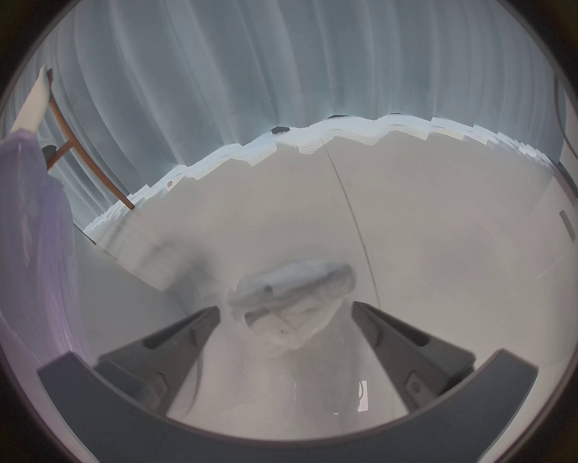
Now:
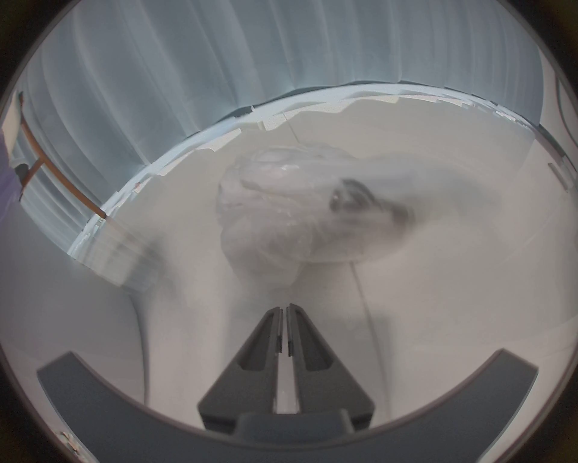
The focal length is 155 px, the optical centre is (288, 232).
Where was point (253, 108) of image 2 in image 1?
[291, 127]
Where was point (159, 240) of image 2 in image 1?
[211, 254]
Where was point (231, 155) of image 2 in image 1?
[277, 180]
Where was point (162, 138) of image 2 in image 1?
[200, 144]
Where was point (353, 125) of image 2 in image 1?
[389, 167]
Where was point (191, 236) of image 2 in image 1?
[246, 258]
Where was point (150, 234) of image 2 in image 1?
[199, 246]
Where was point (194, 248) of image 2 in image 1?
[251, 270]
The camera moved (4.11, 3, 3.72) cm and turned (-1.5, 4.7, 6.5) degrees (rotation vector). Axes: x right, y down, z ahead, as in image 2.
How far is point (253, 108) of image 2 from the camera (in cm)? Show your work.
In image 1: (291, 127)
Lens distortion: too large to triangulate
Estimated depth ≈ 35.2 cm
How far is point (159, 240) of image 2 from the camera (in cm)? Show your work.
In image 1: (211, 254)
Lens distortion: too large to triangulate
Estimated depth ≈ 16.5 cm
